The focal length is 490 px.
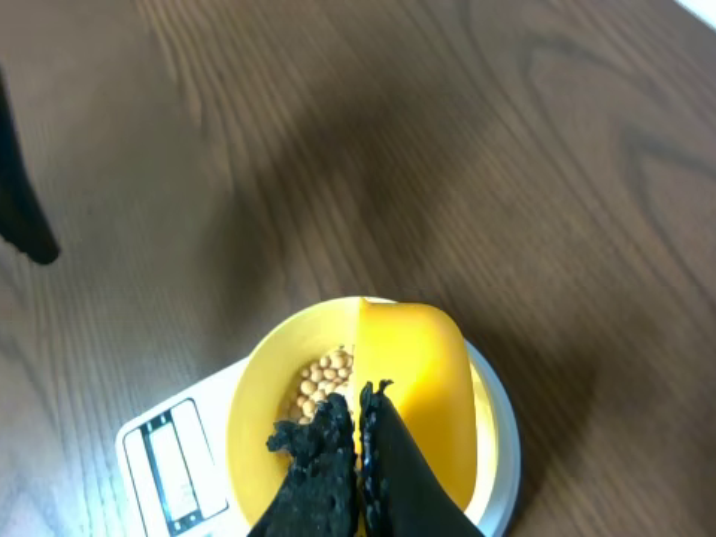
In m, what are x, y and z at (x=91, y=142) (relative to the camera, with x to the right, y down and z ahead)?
(-0.231, -0.109, 0.409)

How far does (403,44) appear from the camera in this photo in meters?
0.387

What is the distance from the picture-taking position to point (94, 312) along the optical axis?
1.140 ft

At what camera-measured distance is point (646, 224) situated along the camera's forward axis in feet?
0.991

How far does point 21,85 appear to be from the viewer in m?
0.452

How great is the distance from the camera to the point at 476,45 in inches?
14.69

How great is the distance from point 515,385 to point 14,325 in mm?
360

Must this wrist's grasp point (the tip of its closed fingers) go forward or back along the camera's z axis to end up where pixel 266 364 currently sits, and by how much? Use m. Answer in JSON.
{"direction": "forward", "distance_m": 0.138}

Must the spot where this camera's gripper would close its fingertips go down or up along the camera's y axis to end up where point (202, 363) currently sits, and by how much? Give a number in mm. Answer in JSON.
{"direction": "down", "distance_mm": 29}

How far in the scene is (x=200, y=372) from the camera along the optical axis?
12.51 inches

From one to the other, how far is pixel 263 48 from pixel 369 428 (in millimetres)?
407

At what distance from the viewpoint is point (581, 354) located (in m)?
0.282

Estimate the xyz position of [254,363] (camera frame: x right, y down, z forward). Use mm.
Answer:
(-49, 45, 227)

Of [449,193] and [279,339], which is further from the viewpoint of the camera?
[449,193]

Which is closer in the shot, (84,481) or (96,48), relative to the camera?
(84,481)

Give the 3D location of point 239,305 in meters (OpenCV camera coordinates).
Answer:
(-0.082, 0.025, 0.330)

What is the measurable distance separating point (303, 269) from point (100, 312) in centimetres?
15.5

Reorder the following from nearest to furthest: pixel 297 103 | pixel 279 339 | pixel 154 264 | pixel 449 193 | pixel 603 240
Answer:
1. pixel 279 339
2. pixel 603 240
3. pixel 449 193
4. pixel 154 264
5. pixel 297 103

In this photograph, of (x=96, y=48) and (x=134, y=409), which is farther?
(x=96, y=48)

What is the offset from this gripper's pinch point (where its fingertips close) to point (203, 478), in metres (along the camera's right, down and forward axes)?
(-0.084, 0.085, 0.178)

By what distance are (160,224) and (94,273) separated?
0.062 metres

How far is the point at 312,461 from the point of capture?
0.241 ft

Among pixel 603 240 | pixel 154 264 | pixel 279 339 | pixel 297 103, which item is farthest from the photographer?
pixel 297 103

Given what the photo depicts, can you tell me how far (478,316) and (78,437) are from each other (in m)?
0.274

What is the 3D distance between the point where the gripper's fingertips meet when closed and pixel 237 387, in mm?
140

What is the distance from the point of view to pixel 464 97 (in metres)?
0.358

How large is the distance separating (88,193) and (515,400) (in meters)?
0.358
